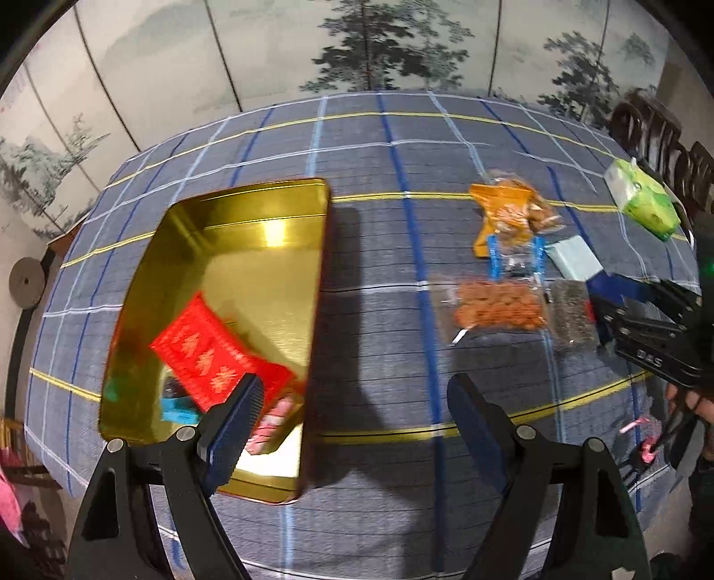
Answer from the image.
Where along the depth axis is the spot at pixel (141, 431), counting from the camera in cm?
16.3 cm

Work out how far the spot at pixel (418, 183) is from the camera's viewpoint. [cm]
27.0 cm

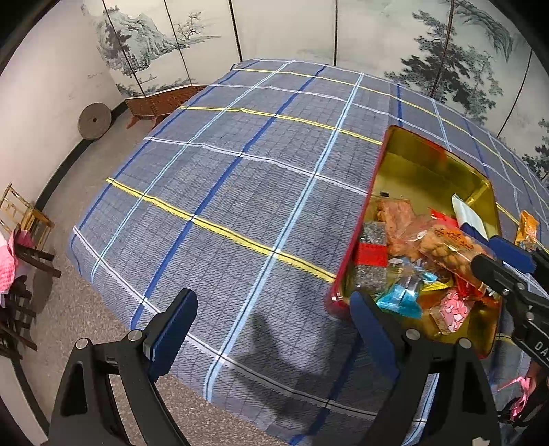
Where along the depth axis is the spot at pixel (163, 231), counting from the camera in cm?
22.3 cm

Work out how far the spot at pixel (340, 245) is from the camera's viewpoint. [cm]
19.9 cm

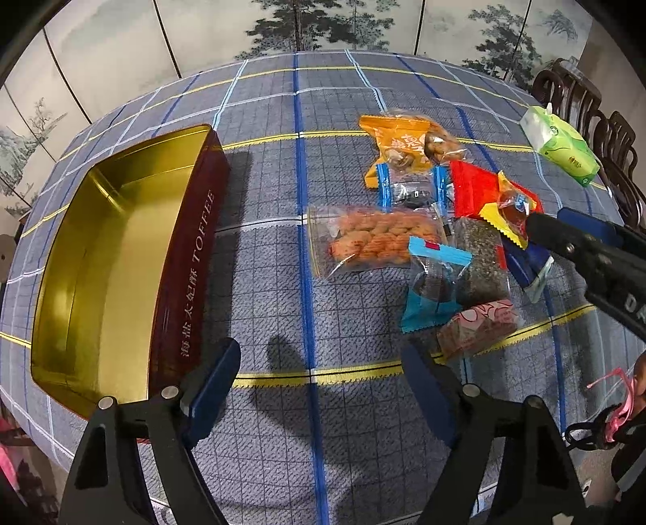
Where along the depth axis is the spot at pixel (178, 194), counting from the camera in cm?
19.9 cm

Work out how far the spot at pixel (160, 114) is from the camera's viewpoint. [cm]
28.2 cm

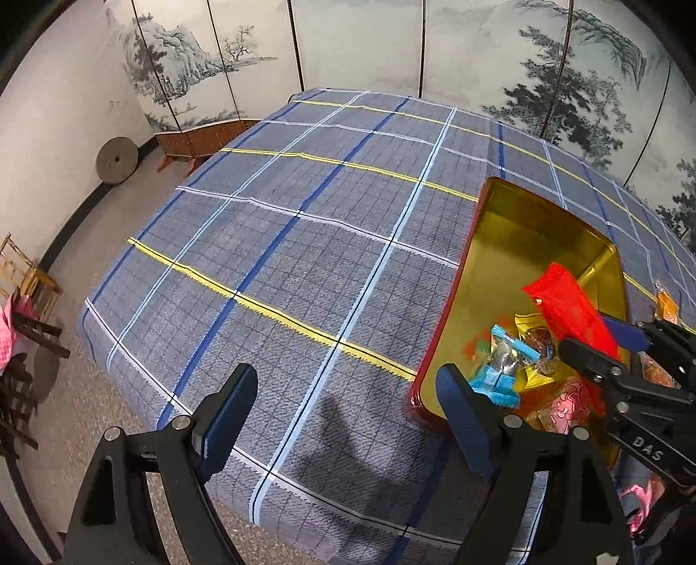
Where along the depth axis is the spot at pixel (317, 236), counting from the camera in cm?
25.2 cm

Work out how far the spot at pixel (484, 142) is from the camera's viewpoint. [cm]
35.4 cm

